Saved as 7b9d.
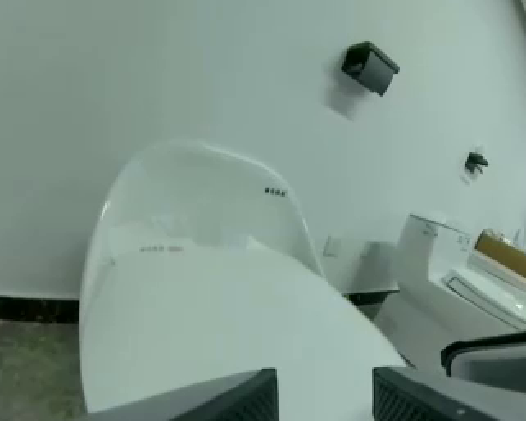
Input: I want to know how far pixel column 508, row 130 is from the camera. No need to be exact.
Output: 55in
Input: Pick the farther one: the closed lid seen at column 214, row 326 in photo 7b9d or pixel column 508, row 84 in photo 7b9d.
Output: pixel column 508, row 84 in photo 7b9d
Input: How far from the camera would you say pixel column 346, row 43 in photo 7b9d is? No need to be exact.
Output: 31in
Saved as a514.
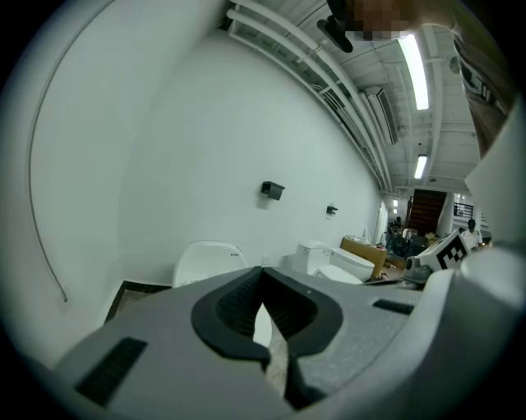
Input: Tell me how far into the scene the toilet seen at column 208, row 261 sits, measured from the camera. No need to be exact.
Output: 25in
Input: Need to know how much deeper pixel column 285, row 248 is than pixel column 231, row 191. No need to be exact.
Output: 15in
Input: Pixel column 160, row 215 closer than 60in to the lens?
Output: yes
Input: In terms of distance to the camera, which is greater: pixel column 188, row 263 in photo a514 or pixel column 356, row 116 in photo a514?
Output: pixel column 356, row 116 in photo a514
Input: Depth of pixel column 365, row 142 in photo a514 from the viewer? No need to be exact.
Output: 76in
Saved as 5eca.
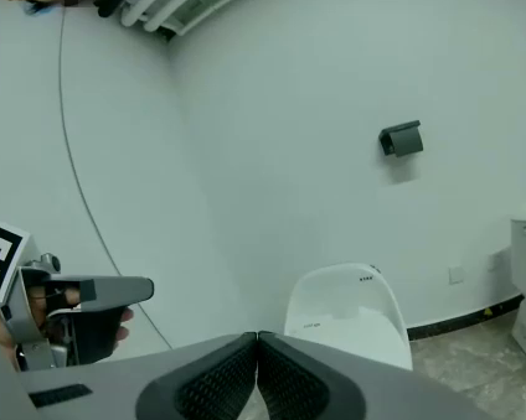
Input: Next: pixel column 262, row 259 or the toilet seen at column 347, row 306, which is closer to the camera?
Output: the toilet seen at column 347, row 306
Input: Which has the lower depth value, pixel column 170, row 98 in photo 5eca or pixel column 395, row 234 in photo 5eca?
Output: pixel column 395, row 234 in photo 5eca
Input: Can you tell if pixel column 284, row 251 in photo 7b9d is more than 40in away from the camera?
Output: no
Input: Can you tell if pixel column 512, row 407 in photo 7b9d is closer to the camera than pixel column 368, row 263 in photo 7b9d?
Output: yes
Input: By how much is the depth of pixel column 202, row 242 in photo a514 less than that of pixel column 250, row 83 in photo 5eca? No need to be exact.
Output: 17in
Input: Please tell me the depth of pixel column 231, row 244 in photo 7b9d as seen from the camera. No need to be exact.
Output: 20in
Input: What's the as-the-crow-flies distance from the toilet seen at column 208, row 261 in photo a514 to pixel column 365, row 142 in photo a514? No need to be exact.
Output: 125in
